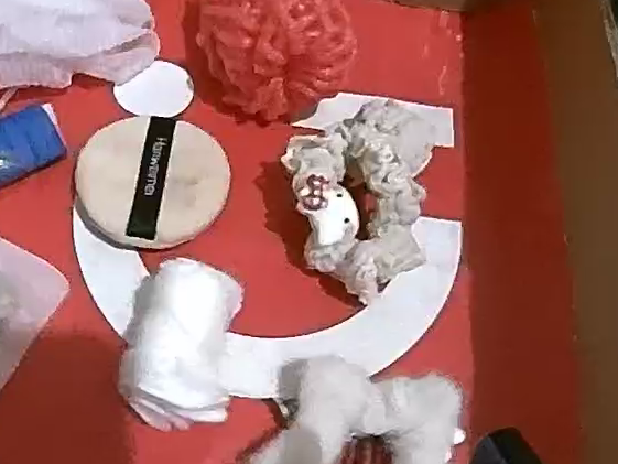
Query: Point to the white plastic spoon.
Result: There isn't a white plastic spoon in this view.
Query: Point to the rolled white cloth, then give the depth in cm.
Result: (177, 352), 18.7 cm
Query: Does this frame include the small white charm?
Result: Yes
